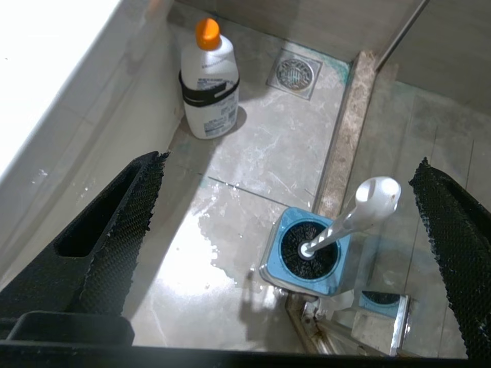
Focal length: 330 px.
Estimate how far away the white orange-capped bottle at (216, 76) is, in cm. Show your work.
Physical size ≈ 8.6 cm
Endpoints: (181, 83), (238, 73)
Size in pixels = √((238 − 181)² + (83 − 73)²) = 58 px
Distance from the camera = focal length × physical size ÷ size in pixels = 330 × 8.6 ÷ 58 = 48.9 cm
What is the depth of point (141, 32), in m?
0.289
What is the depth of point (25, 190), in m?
0.226
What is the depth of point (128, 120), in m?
0.435
